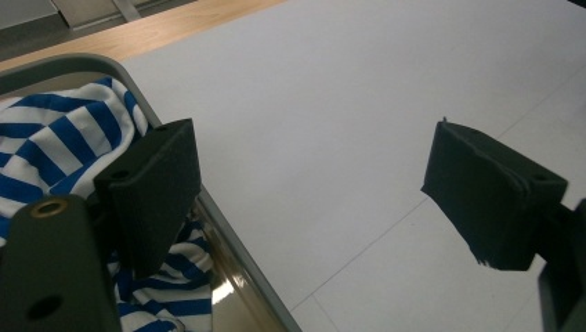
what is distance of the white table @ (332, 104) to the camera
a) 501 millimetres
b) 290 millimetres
b
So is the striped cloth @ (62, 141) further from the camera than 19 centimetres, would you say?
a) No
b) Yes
a
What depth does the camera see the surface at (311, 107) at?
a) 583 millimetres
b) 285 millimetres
b
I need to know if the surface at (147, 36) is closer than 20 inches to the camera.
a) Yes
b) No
a
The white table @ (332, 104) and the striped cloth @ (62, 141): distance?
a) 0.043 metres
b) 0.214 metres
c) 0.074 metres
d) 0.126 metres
b
